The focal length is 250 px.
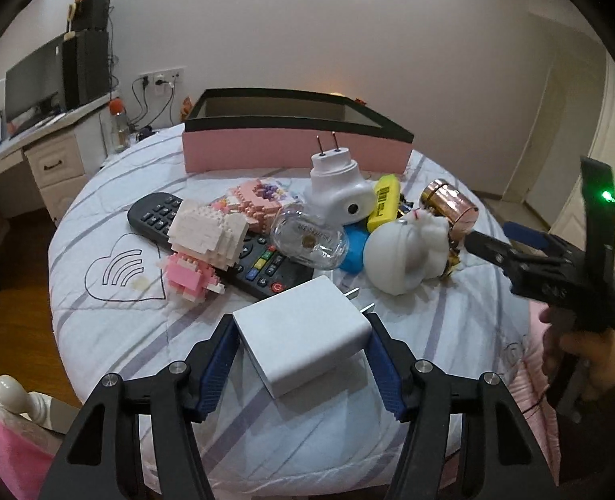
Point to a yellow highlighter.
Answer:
(384, 199)

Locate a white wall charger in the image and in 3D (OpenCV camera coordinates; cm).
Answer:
(304, 340), at (-0.1, 3.6, 9.3)

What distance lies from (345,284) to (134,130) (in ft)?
4.732

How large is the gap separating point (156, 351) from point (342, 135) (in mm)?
268

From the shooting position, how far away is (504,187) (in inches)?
92.80

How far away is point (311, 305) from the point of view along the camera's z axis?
0.106m

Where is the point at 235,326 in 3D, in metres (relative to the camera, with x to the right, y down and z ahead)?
(-0.032, 0.034, 0.104)

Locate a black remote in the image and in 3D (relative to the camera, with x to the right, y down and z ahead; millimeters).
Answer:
[156, 215], at (-110, -26, 156)

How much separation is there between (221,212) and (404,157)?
0.271 metres

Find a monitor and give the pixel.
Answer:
[31,91]

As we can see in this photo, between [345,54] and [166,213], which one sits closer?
[166,213]

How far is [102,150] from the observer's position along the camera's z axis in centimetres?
76.5

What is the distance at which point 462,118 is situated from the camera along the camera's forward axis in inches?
60.96

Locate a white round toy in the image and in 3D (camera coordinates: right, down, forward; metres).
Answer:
(400,252), at (0.053, 0.001, 0.135)

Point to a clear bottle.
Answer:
[308, 239]

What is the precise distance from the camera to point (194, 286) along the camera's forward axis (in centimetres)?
11.5

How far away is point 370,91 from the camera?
128.5 cm

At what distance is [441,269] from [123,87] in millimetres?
1529

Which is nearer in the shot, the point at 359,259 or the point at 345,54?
the point at 359,259

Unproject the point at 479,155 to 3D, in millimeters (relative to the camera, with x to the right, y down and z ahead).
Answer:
(1713, -939, 1881)

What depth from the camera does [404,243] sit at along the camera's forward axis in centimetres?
13.5

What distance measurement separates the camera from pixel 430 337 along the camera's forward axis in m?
0.134

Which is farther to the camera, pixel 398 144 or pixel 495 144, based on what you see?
pixel 495 144
